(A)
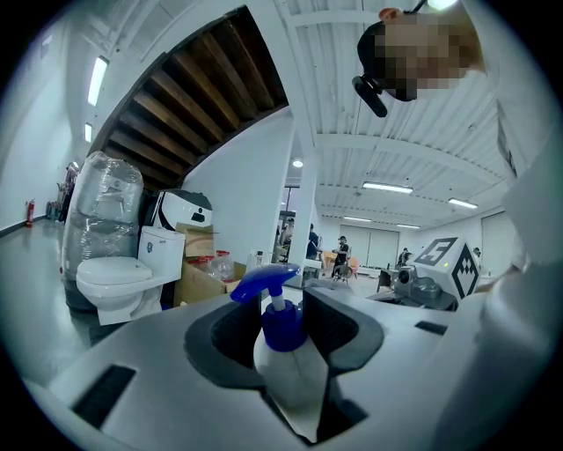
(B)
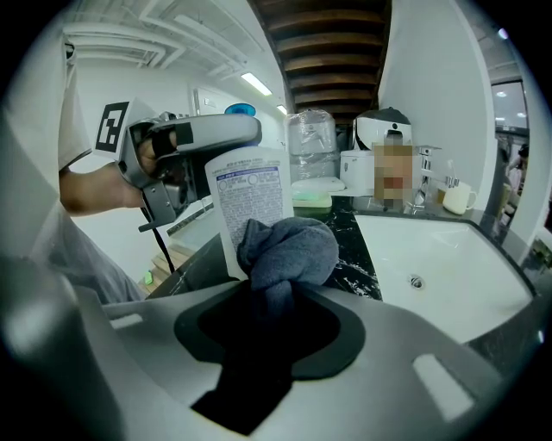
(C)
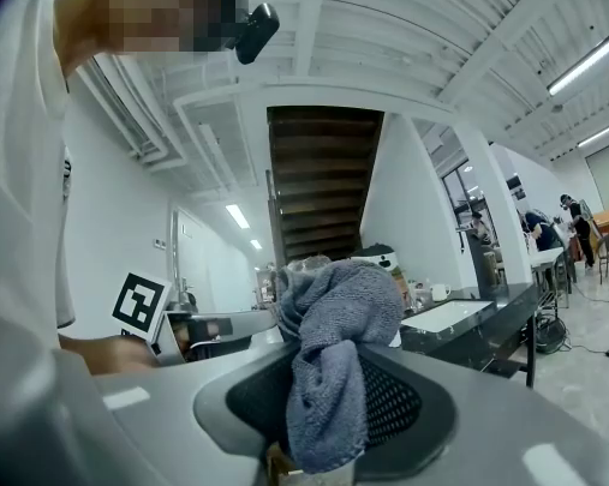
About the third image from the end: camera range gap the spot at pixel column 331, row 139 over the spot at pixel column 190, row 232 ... 0.9 m
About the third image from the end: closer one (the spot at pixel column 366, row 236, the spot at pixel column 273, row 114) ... the spot at pixel column 273, row 114
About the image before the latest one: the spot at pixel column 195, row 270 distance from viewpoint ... 0.2 m
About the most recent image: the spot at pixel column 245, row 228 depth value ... 4.0 m
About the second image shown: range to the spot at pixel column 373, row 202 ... 0.3 m
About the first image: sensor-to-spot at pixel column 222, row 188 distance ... 1.5 m
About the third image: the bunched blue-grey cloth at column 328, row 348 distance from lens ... 0.1 m
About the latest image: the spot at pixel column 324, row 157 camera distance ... 2.1 m
